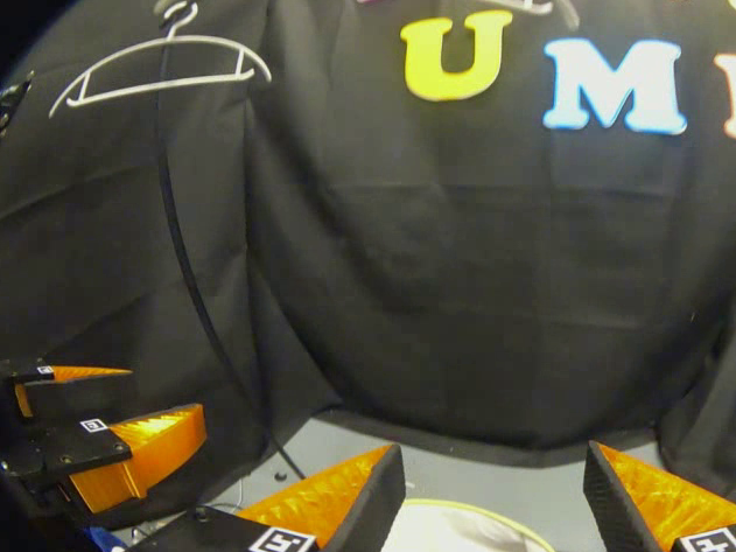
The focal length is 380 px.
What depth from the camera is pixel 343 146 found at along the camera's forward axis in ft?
3.187

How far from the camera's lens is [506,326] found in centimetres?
88.4

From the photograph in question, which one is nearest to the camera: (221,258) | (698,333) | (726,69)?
(726,69)

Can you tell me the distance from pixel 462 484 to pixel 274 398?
0.686 m

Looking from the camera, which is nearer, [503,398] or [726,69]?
[726,69]

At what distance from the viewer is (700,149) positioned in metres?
0.543

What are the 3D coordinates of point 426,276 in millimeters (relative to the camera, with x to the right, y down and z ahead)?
(149, 0, 949)

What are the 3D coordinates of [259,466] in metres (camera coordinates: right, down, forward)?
(-0.438, 0.709, 1.112)

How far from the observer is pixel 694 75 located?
493 mm

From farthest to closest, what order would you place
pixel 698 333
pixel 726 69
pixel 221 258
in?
pixel 221 258 > pixel 698 333 > pixel 726 69

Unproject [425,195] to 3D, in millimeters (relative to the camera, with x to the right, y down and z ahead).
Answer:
(134, -227, 904)

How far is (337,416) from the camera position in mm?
1230

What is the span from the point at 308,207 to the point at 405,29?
0.640 m

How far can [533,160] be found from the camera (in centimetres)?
76.2

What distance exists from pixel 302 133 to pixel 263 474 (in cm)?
117.4

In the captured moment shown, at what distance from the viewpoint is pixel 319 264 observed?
3.573 ft

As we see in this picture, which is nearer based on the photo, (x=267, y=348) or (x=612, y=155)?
(x=612, y=155)

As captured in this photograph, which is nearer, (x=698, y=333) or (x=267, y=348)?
(x=698, y=333)

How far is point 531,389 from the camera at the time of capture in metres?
0.906

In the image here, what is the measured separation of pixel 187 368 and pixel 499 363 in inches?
35.29

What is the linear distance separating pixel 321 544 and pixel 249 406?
0.723 meters

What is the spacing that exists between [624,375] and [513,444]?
0.435 meters

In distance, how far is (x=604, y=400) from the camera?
0.837 m
